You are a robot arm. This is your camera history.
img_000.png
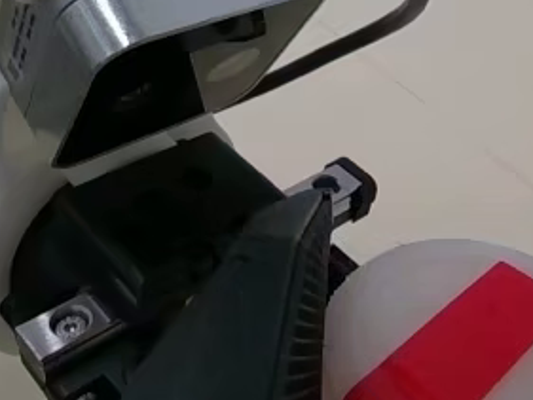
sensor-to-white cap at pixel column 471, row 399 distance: 3.4 inches
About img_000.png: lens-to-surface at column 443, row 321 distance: 3.8 inches
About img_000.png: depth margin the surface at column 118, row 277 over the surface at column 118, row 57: 1.5 inches
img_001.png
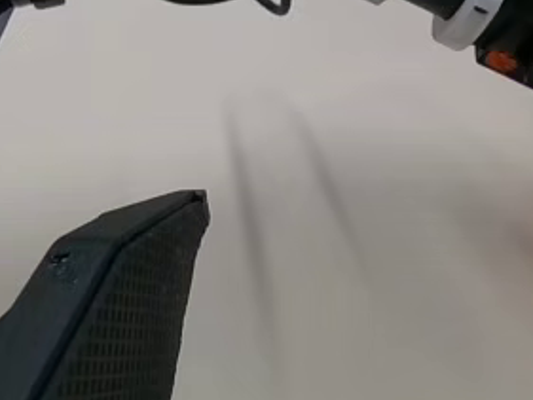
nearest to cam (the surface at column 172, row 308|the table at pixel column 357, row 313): the surface at column 172, row 308
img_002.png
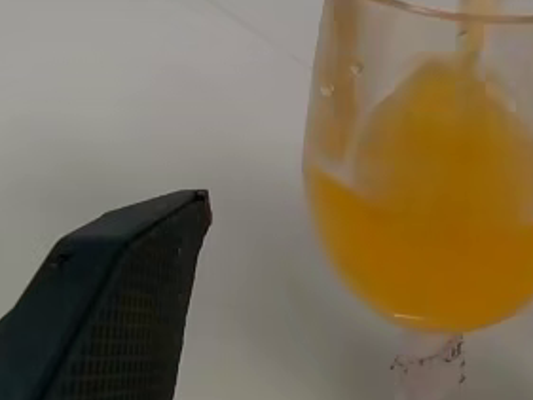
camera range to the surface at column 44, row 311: 2.8 inches
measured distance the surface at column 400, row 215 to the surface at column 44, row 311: 4.0 inches
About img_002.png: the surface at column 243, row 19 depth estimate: 22.1 inches
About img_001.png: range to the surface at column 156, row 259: 3.4 inches
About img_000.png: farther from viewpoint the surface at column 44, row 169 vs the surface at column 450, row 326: the surface at column 44, row 169
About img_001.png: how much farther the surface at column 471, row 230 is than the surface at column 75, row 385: 11.0 inches
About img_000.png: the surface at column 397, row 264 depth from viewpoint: 4.2 inches
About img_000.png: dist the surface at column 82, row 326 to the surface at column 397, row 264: 2.4 inches
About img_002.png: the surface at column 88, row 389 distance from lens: 2.8 inches
